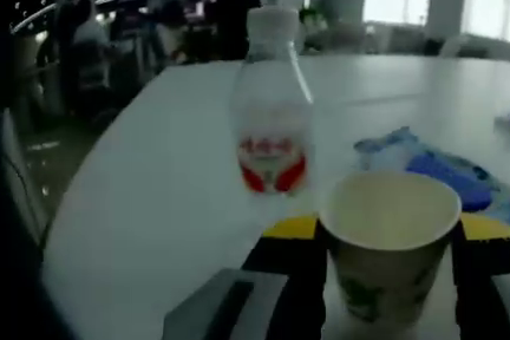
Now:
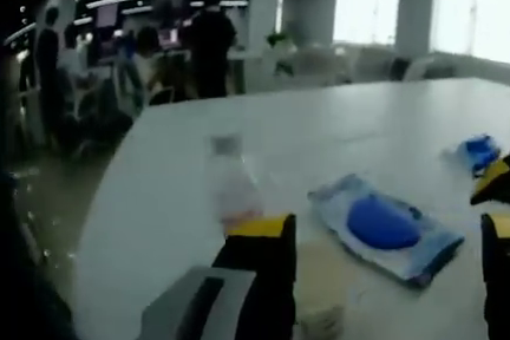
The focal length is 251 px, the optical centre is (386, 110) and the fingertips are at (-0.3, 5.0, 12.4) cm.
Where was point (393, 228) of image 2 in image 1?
[458, 188]
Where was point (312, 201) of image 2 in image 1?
[359, 152]
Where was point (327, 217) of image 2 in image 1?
[379, 170]
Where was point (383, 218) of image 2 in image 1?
[444, 177]
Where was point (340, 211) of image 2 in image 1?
[393, 166]
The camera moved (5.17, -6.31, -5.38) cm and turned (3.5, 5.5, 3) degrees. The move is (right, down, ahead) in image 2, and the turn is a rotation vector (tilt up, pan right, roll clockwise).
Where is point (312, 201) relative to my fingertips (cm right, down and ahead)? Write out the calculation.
In image 1: (359, 152)
Lens distortion: too large to triangulate
Depth ≈ 34.7 cm
Right of the camera ≈ -11.2 cm
Down from the camera ≈ 13.6 cm
Offset = (right, down, depth) - fingertips = (-11.2, 13.6, 34.7) - (-0.3, 5.0, 12.4) = (-10.9, 8.6, 22.3) cm
Would the fingertips close on that exact spot? no
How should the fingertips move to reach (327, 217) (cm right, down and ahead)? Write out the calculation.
In image 1: (379, 170)
Lens distortion: too large to triangulate
Depth ≈ 32.2 cm
Right of the camera ≈ -8.3 cm
Down from the camera ≈ 15.1 cm
Offset = (right, down, depth) - fingertips = (-8.3, 15.1, 32.2) - (-0.3, 5.0, 12.4) = (-8.0, 10.1, 19.8) cm
Would the fingertips close on that exact spot? no
